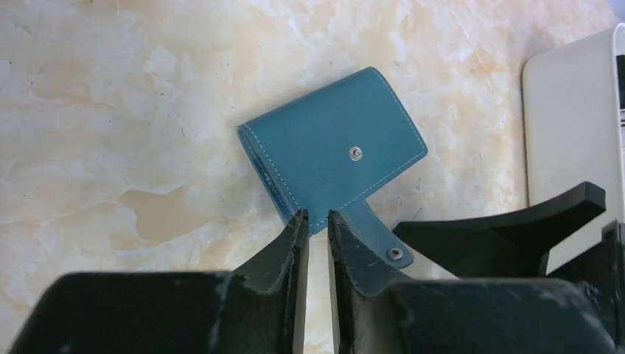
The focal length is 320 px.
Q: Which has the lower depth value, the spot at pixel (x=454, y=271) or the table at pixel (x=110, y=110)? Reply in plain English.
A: When the spot at pixel (x=454, y=271) and the table at pixel (x=110, y=110) are compared by distance to the camera, the closer is the table at pixel (x=110, y=110).
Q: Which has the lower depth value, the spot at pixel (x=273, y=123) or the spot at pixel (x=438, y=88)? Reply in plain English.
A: When the spot at pixel (x=273, y=123) and the spot at pixel (x=438, y=88) are compared by distance to the camera, the closer is the spot at pixel (x=273, y=123).
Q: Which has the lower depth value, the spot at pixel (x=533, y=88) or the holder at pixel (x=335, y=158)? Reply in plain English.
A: When the spot at pixel (x=533, y=88) and the holder at pixel (x=335, y=158) are compared by distance to the camera, the closer is the holder at pixel (x=335, y=158).
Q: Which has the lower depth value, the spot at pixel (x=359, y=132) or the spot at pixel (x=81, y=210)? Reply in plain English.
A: When the spot at pixel (x=359, y=132) and the spot at pixel (x=81, y=210) are compared by distance to the camera, the closer is the spot at pixel (x=81, y=210).
